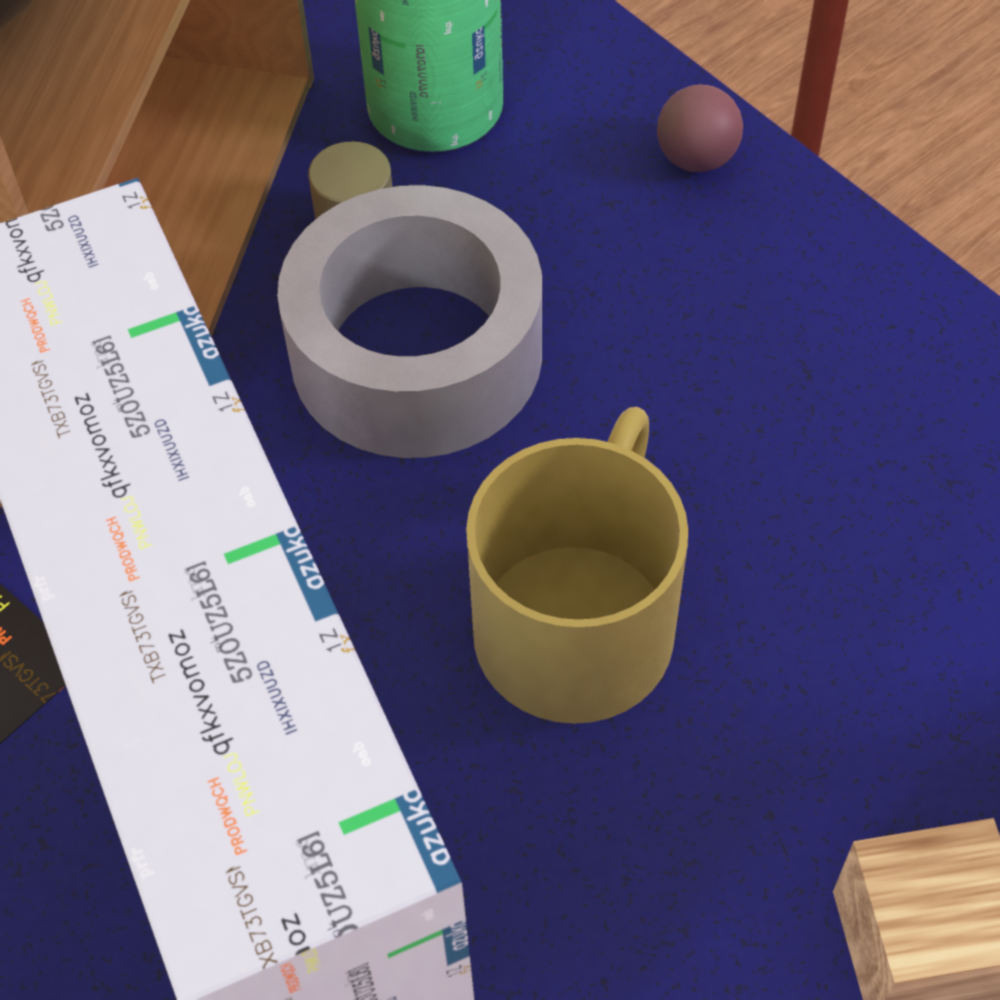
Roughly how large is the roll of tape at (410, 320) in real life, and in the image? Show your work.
Physical size ~ 12.0 cm
Edge pixels: (410, 186), (410, 457)
Apparent size = 457 - 186 = 271 px
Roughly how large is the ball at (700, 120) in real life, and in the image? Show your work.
Physical size ~ 3.9 cm
Edge pixels: (700, 85), (700, 171)
Apparent size = 171 - 85 = 86 px
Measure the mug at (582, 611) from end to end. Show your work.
Physical size ~ 11.0 cm
Edge pixels: (571, 438), (589, 721)
Apparent size = sqrt((589 - 571)**2 + (721 - 438)**2) = 284 px
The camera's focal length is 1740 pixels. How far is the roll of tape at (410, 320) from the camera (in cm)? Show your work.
Distance = focal length * physical size / apparent size = 1740 * 12.0 / 271 = 77.0 cm
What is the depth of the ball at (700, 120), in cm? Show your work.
Distance = focal length * physical size / apparent size = 1740 * 3.9 / 86 = 78.9 cm
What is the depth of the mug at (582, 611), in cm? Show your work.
Distance = focal length * physical size / apparent size = 1740 * 11.0 / 284 = 67.4 cm
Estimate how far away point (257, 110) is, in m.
0.843
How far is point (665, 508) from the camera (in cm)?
64.6
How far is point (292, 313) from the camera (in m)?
0.722
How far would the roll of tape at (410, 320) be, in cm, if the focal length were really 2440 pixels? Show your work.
Distance = focal length * physical size / apparent size = 2440 * 12.0 / 271 = 108.0 cm
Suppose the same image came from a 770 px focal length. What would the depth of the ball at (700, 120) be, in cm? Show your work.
Distance = focal length * physical size / apparent size = 770 * 3.9 / 86 = 34.9 cm
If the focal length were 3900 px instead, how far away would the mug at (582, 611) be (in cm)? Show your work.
Distance = focal length * physical size / apparent size = 3900 * 11.0 / 284 = 151.1 cm
